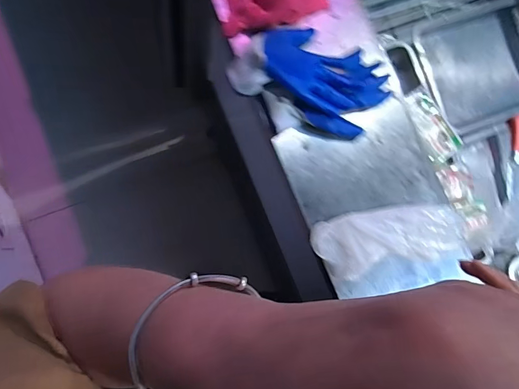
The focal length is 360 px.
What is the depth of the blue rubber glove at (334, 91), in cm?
55.0
